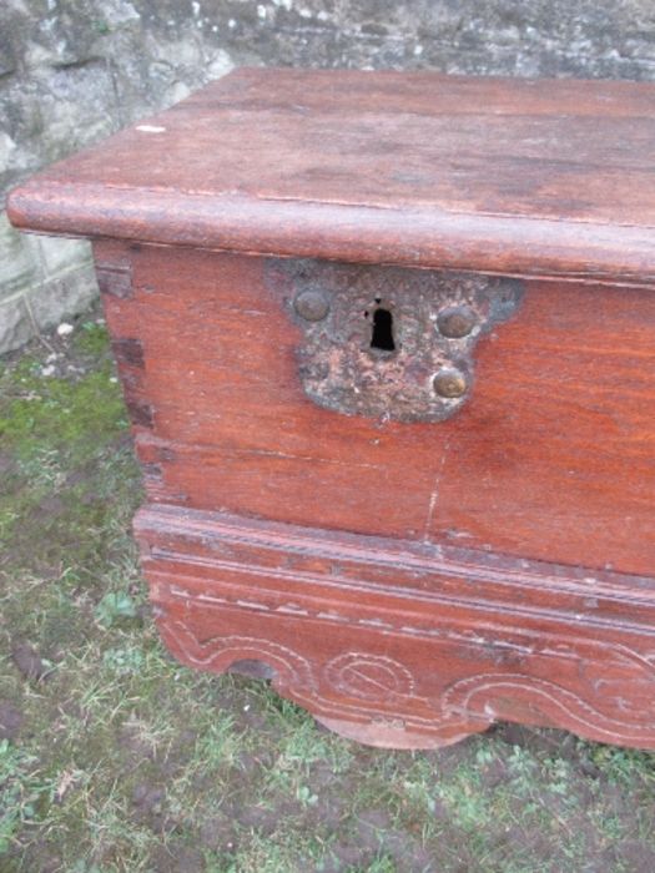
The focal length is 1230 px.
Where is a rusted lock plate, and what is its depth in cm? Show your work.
Pixel: (391, 333)
Opposite edges: (288, 313), (510, 316)
Size in pixels = √((510 − 288)² + (316 − 313)²) = 222 px
Actual size ≈ 12.5 cm
Depth = focal length × actual size / size in pixels = 1230 × 12.5 / 222 = 69.3 cm
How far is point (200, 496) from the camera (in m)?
0.82
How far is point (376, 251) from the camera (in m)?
0.64
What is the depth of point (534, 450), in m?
0.73
